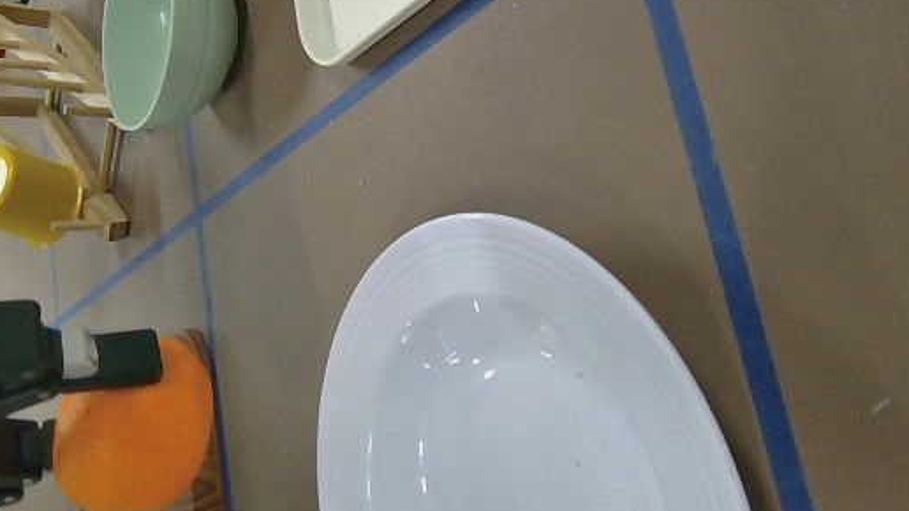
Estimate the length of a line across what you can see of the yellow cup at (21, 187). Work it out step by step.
True size: about 6.0 cm
Opposite edges: (7, 232), (33, 155)
Size in pixels = sqrt((33 - 7)^2 + (232 - 155)^2) = 81 px
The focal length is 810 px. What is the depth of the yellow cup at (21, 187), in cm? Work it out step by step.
Depth = focal length * true size / size in pixels = 810 * 6.0 / 81 = 60.0 cm
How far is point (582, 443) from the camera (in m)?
0.26
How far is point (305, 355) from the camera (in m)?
0.41
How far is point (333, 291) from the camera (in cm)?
38.9
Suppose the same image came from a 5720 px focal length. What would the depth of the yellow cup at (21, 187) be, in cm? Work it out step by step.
Depth = focal length * true size / size in pixels = 5720 * 6.0 / 81 = 423.7 cm
